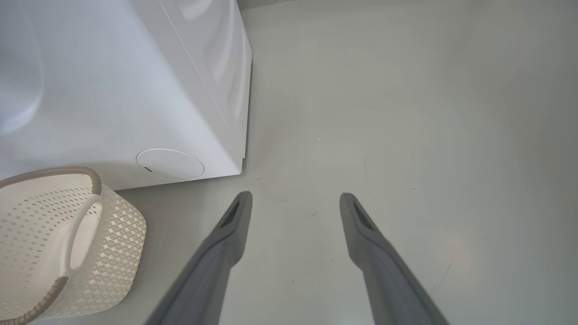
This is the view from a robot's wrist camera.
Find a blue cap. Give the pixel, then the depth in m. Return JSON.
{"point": null, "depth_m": null}

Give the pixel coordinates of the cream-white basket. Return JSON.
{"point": [109, 225]}

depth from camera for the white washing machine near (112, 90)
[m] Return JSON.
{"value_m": 0.24}

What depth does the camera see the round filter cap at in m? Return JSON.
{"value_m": 0.38}

